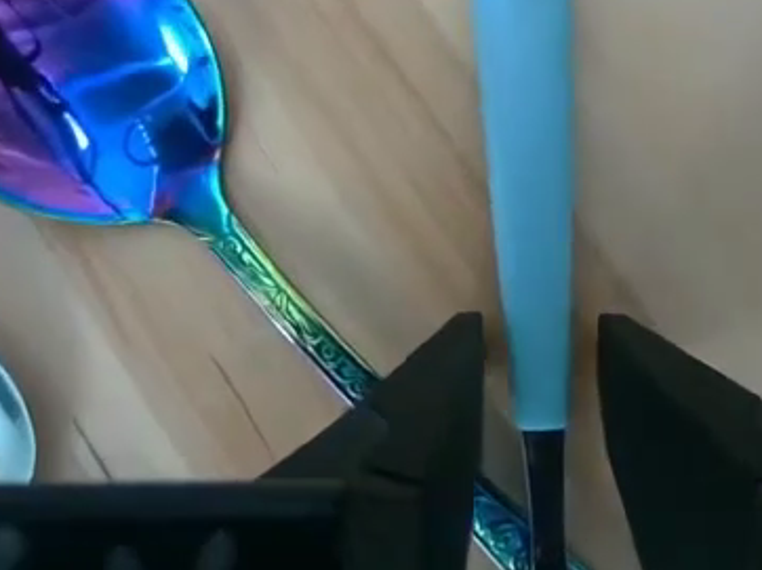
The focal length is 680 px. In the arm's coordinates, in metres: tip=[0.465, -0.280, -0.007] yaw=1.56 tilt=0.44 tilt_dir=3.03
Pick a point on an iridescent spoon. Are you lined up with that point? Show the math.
Iridescent spoon: at (74, 51)
Where the gripper would land: (542, 341)
Error right in the image: about -0.064 m
Error up in the image: about 0.040 m
Image right, in the arm's axes = (cos(yaw), sin(yaw)) = (cos(1.56), sin(1.56)) = (0.011, 1.000)
Image up, in the arm's axes = (-sin(yaw), cos(yaw)) = (-1.000, 0.011)
Move = error right * image right + error up * image up = -0.064 * (0.011, 1.000) + 0.040 * (-1.000, 0.011) = (-0.041, -0.064) m
Target = tip + move = (0.465, -0.280) + (-0.041, -0.064) = (0.424, -0.344) m
Distance to move = sqrt((-0.041)^2 + (-0.064)^2) = 0.076 m
Lined up (within 0.02 m)? 0.076 >= 0.02, so no
